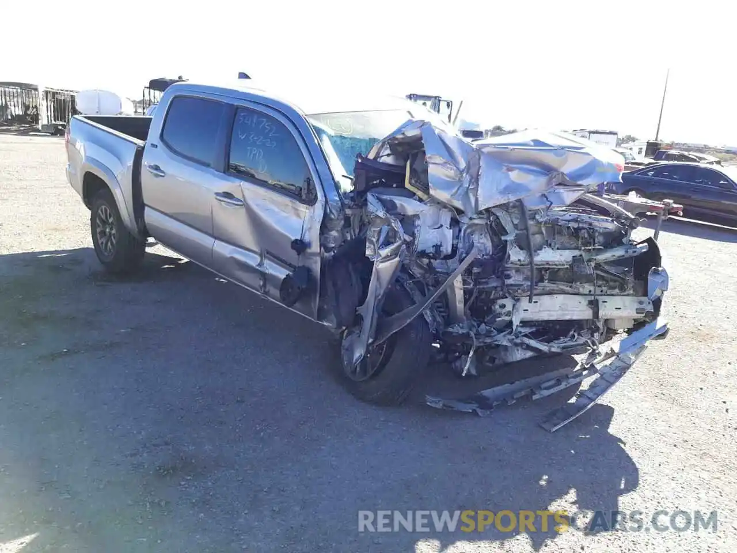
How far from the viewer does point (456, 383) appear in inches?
183

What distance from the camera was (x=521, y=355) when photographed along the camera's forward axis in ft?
13.8

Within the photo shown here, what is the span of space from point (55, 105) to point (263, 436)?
1383 inches

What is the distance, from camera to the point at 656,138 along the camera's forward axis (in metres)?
49.0

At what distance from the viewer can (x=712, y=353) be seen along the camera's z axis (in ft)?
18.5

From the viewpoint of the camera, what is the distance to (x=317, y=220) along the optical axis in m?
4.26

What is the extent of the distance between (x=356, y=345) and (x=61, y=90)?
1506 inches

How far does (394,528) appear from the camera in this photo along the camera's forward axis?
10.0ft

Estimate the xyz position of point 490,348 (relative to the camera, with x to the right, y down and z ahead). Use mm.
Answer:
(836, 494, 4258)

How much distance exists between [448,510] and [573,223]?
83.2 inches

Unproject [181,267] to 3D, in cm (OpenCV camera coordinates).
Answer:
(-216, -10, 721)

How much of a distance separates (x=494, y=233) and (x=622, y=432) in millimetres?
1567

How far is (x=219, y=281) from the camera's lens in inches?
265

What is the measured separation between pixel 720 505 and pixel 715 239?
10.4m

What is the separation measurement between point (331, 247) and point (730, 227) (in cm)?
1239

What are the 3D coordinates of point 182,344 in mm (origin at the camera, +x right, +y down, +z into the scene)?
(-1507, 552, 5039)

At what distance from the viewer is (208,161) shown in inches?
203

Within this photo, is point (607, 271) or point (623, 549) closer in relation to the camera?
point (623, 549)

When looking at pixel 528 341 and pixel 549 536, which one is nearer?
pixel 549 536

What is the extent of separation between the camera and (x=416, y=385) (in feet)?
14.0

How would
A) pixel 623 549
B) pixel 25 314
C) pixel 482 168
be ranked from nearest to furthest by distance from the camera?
pixel 623 549
pixel 482 168
pixel 25 314

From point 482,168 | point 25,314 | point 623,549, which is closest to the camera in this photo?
point 623,549

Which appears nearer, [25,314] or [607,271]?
[607,271]
